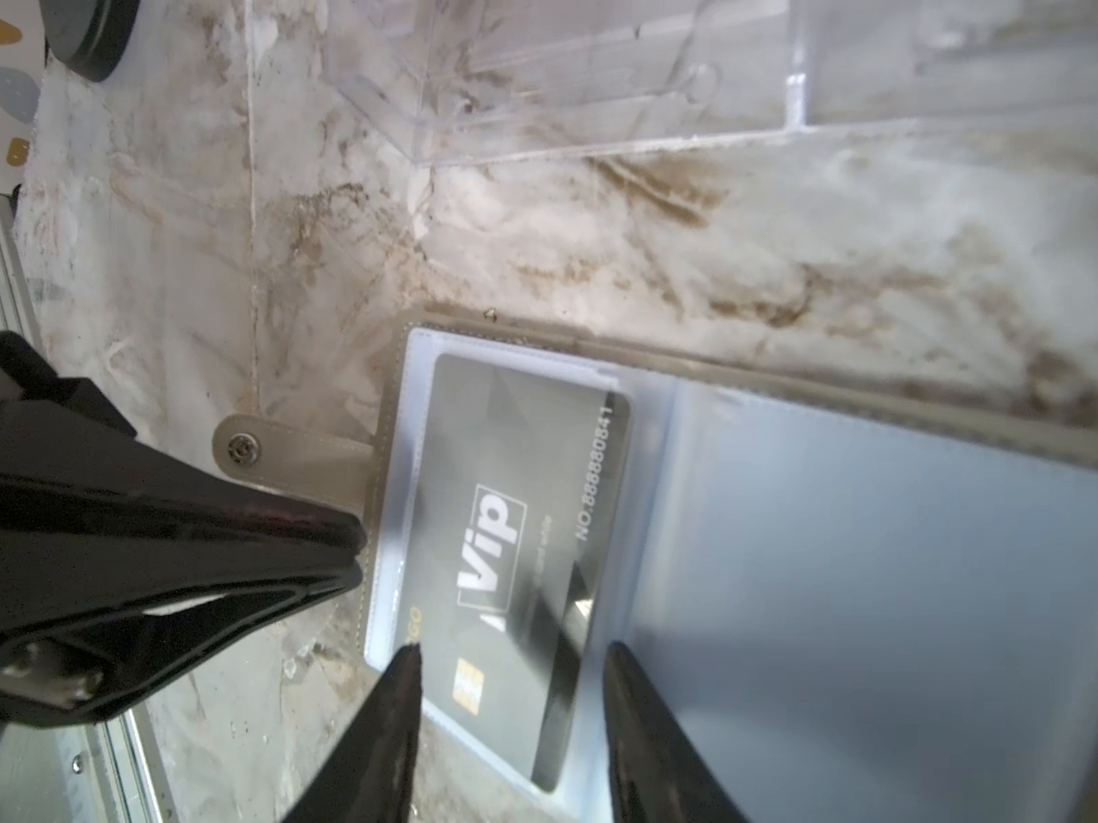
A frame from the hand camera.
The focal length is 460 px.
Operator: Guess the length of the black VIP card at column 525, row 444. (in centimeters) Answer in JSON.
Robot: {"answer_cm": 8.7}
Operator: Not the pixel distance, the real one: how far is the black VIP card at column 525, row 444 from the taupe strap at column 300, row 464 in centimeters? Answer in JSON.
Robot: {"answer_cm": 7.4}
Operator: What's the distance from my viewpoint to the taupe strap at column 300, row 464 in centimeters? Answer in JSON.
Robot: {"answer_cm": 14.0}
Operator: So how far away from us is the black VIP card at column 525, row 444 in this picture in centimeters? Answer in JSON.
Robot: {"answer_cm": 11.1}
